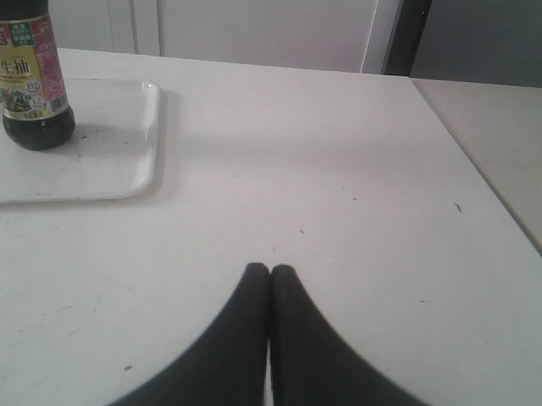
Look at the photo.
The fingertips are 161 mm off the work surface.
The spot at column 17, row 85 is 77 mm above the work surface.
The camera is 258 mm above the work surface.
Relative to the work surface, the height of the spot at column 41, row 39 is 118 mm.
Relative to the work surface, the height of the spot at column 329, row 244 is 0 mm.
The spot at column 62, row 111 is 40 mm above the work surface.
